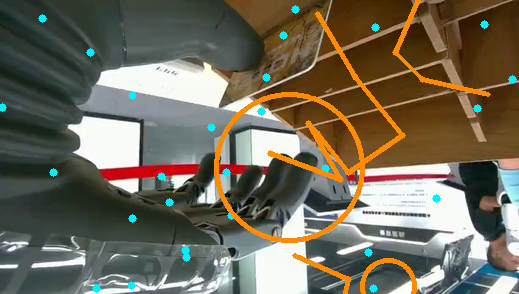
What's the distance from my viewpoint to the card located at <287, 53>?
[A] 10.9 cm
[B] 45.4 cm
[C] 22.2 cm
[A] 10.9 cm
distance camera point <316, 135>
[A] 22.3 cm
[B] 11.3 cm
[A] 22.3 cm
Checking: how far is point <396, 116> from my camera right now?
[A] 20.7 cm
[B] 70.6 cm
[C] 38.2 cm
[A] 20.7 cm
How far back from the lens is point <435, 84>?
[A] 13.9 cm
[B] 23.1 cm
[A] 13.9 cm
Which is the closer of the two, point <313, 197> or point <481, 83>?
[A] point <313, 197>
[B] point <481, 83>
[B] point <481, 83>
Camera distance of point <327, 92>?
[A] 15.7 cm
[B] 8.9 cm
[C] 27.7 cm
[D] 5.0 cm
[A] 15.7 cm
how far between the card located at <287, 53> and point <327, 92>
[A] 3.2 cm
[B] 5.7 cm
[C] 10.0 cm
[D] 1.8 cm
[B] 5.7 cm
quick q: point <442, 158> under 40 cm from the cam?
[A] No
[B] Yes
[B] Yes
